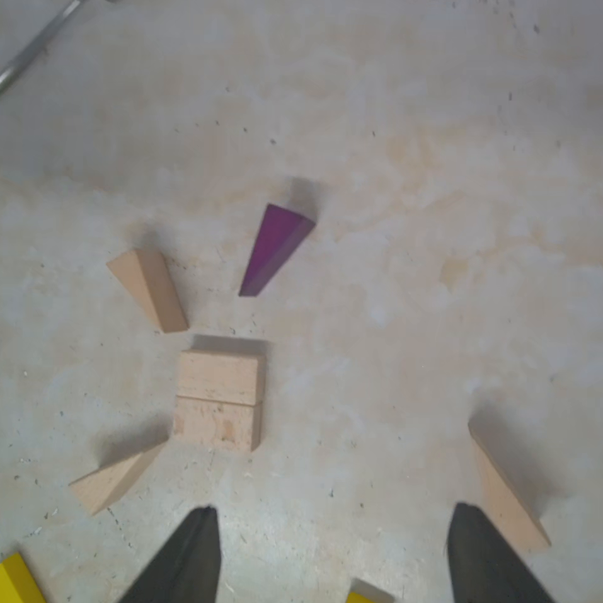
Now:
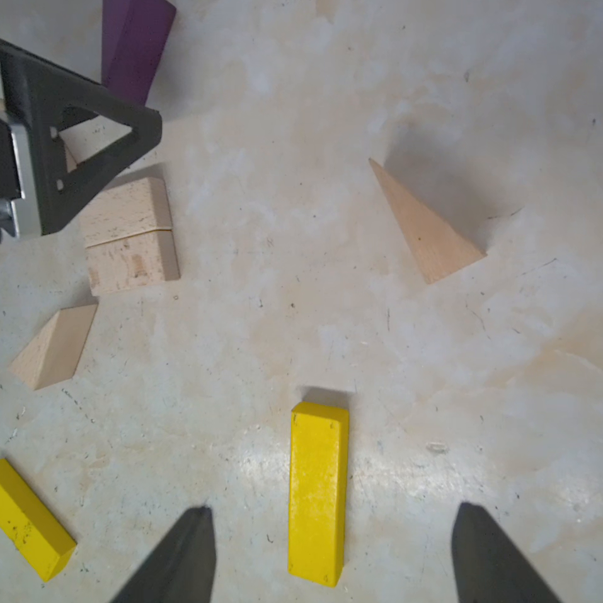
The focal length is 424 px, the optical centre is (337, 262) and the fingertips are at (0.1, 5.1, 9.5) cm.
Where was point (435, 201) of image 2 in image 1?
[506, 465]
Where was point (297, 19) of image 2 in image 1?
[421, 277]
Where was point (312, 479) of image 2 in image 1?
out of view
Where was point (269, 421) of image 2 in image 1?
[314, 600]
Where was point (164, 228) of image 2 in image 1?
[258, 402]
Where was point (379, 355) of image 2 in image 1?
[431, 574]
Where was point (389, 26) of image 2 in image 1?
[498, 315]
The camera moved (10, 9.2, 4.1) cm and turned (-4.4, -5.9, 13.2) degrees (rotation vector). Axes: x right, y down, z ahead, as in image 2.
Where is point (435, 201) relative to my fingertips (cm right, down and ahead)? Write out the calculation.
Same point in image 1: (506, 465)
Lens distortion: small, but non-square pixels can throw off triangulation
Depth by eye: about 20.7 cm
Right of the camera: about 4.8 cm
Down from the camera: about -2.8 cm
Offset = (right, down, depth) - fingertips = (4.8, -2.8, 20.7) - (0.1, 5.1, 9.5) = (4.7, -7.9, 11.2) cm
Between the fingers? no
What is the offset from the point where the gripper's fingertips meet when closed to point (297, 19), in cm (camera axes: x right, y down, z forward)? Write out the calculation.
Same point in image 1: (421, 277)
Lens distortion: small, but non-square pixels can throw off triangulation
Depth by eye: about 22.3 cm
Right of the camera: about -2.1 cm
Down from the camera: about -11.9 cm
Offset = (right, down, depth) - fingertips = (-2.1, -11.9, 22.3) - (0.1, 5.1, 9.5) = (-2.2, -17.0, 12.8) cm
Between the fingers? no
